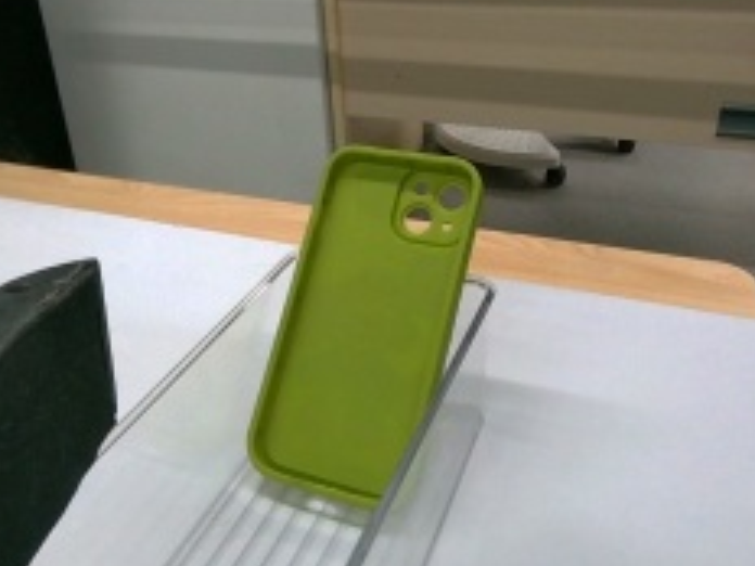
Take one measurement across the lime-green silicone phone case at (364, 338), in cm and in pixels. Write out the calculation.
Actual span ≈ 15.3 cm
Edges: (319, 497), (417, 153)
Apparent span = √((417 − 319)² + (497 − 153)²) = 358 px
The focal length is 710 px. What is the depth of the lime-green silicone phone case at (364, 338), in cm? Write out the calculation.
Depth = focal length × actual span / apparent span = 710 × 15.3 / 358 = 30.3 cm
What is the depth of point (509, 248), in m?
0.511
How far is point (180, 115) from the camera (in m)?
1.753
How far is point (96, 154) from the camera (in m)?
1.921
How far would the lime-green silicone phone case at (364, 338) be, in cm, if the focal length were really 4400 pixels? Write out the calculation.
Depth = focal length × actual span / apparent span = 4400 × 15.3 / 358 = 188.0 cm
